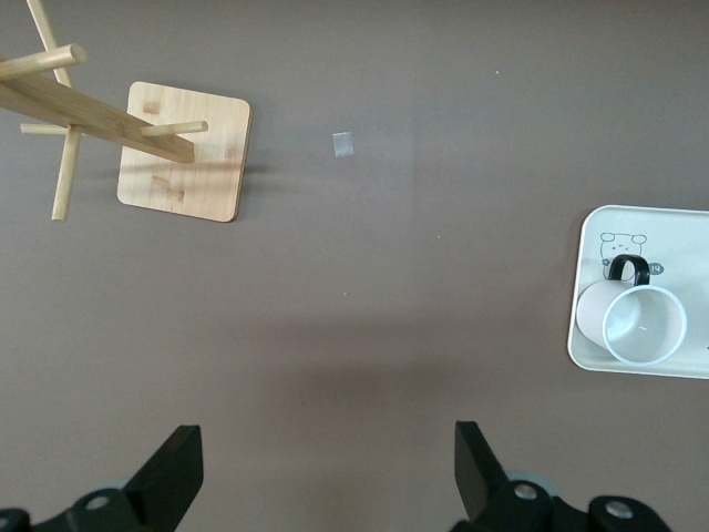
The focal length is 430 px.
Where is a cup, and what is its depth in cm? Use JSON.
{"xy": [636, 320], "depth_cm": 57.1}
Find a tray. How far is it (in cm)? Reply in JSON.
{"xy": [670, 237], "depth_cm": 55.7}
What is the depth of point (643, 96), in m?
0.540
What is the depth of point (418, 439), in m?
0.596
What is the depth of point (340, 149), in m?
0.560
